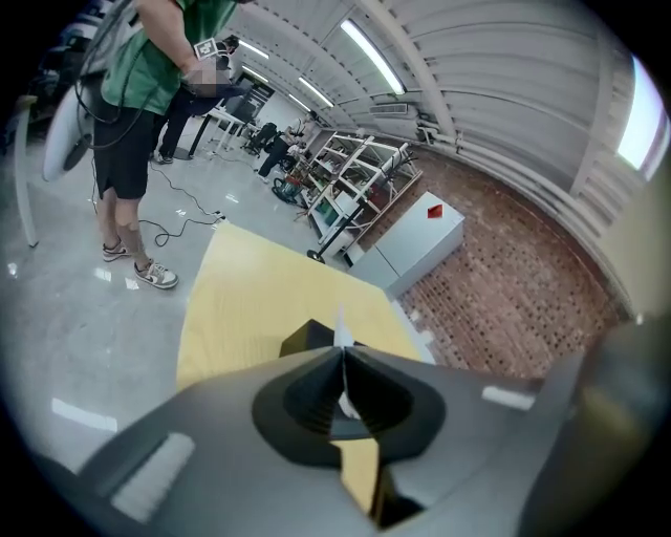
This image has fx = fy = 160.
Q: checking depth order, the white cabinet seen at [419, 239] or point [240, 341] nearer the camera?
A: point [240, 341]
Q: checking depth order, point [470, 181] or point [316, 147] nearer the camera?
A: point [470, 181]
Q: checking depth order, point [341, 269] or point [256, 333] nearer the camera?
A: point [256, 333]
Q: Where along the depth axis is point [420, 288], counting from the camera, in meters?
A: 1.8 meters
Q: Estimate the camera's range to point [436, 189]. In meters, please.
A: 2.0 meters
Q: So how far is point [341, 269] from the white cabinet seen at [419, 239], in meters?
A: 1.2 meters
